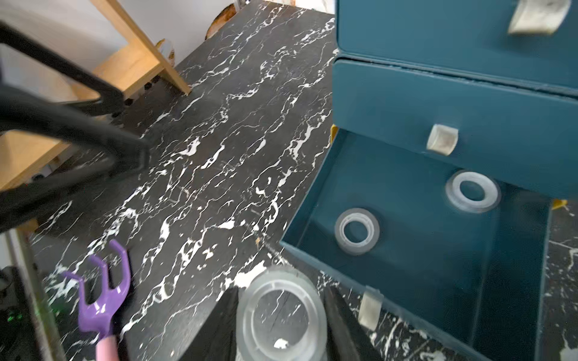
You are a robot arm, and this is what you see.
I'm curious how wide the grey-white tape roll @ (356, 214) is. (in m)

0.050

Find the depth of the grey-white tape roll @ (356, 214). (in m)

0.240

From where this photo was taken, how far away is the pulled-out bottom drawer, in m?

0.204

